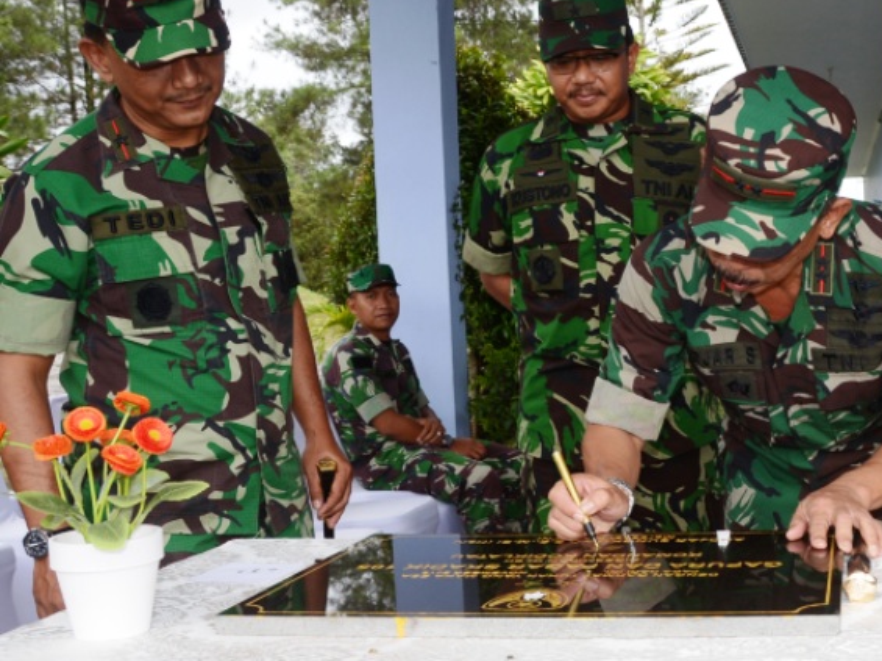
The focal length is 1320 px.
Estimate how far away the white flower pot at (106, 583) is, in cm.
158.8
